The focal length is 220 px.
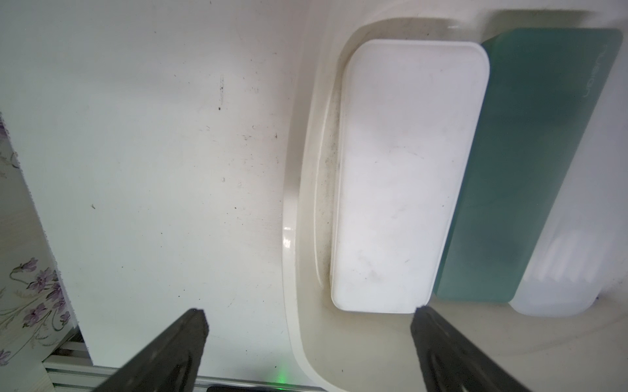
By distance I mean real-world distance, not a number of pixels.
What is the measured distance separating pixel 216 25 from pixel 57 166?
0.616ft

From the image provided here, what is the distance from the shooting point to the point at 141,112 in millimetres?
178

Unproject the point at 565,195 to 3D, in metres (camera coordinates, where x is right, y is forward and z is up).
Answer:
(0.194, 0.168, -0.001)

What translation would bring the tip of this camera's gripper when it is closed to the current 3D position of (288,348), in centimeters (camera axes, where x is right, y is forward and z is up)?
(-2.8, 17.1, -12.5)

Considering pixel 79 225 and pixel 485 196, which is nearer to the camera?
pixel 485 196

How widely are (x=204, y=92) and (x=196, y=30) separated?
1.50 inches

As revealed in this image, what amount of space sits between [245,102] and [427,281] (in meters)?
0.204

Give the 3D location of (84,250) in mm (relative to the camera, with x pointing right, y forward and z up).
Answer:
(-235, 227, -56)

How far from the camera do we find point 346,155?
153 millimetres

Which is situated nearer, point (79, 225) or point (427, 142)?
point (427, 142)

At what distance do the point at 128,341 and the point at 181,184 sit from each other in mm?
224

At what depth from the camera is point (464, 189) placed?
16.4cm

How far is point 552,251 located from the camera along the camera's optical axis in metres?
0.186

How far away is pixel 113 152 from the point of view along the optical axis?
0.624 ft

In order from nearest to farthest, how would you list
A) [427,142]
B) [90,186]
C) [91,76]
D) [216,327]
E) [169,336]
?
1. [169,336]
2. [427,142]
3. [91,76]
4. [90,186]
5. [216,327]

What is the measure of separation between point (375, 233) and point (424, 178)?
5.1cm

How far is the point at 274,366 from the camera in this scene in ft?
0.916

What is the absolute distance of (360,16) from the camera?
0.497 ft

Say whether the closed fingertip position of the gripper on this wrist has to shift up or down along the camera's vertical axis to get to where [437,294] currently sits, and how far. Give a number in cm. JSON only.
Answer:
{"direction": "down", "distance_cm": 3.5}

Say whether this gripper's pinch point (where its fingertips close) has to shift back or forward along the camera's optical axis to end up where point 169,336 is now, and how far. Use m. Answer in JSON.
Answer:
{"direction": "back", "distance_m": 0.020}

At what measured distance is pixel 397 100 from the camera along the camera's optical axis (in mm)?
139

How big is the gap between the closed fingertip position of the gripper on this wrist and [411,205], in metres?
0.107

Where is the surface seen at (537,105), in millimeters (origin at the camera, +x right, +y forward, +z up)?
(149, 144, 54)

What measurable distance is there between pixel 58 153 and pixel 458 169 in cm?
32.8

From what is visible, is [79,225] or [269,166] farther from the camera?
[79,225]

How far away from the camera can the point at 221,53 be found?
16.2 cm

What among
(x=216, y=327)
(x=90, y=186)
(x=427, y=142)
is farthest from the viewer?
(x=216, y=327)
